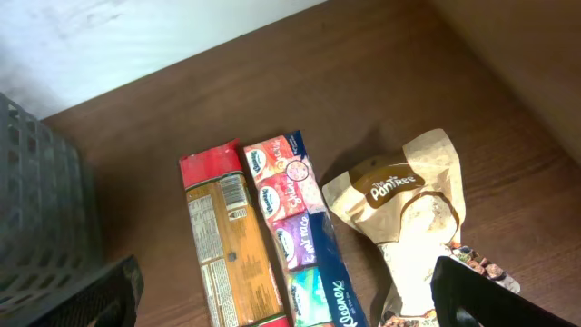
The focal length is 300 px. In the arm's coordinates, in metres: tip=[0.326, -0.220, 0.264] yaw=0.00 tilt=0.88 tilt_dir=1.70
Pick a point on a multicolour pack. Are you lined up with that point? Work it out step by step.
Multicolour pack: at (321, 294)
Where the gripper would land if lowered straight down: (320, 290)
Error right in the picture ≈ 0.000 m
Error up in the picture ≈ -0.004 m
Picture right, in the arm's axes = (cos(yaw), sin(yaw)) = (cos(0.00), sin(0.00)) = (1.000, 0.000)
Picture up, in the arm's axes = (-sin(yaw), cos(yaw)) = (0.000, 1.000)
Move = error right × picture right + error up × picture up = 0.000 × (1.000, 0.000) + (-0.004) × (0.000, 1.000) = (0.000, -0.004) m
New position = tip + move = (0.326, -0.220) + (0.000, -0.004) = (0.326, -0.224) m
Distance to move = √(0.000² + (-0.004)²) = 0.004 m
Lined up (within 0.02 m)? 0.004 < 0.02, so yes
